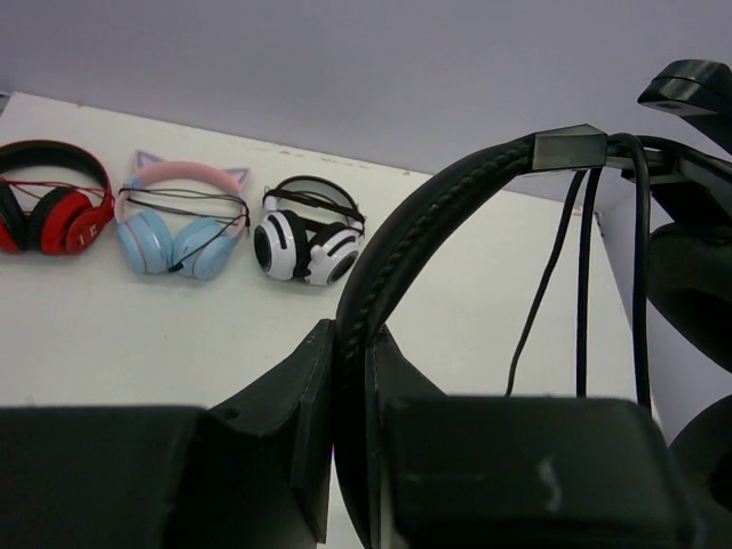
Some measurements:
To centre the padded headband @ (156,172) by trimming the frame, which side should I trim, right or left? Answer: right
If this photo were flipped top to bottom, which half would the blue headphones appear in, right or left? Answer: left
